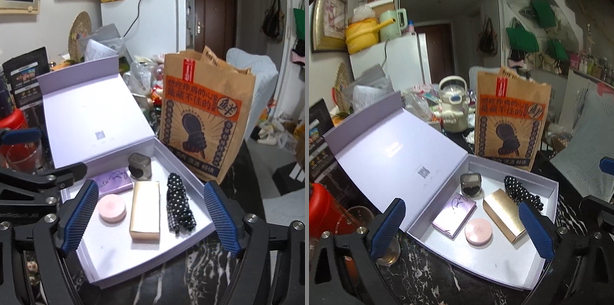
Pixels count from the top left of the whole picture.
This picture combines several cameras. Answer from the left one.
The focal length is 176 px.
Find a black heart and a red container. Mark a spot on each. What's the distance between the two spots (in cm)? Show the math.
Black heart: at (140, 165), depth ≈ 33.7 cm
Red container: at (12, 122), depth ≈ 30.3 cm
Offset in the image plane ≈ 30.1 cm
Depth offset = 33.7 − 30.3 = 3.4 cm
Total distance = √(offset in the image plane² + depth offset²) = √(30.1² + 3.4²) = 30.3 cm
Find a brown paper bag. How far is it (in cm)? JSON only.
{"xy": [200, 117], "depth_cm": 29.2}
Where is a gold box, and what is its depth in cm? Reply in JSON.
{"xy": [145, 209], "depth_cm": 25.9}
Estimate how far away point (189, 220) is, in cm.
24.7
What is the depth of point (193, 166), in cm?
34.7
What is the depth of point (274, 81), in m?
0.43
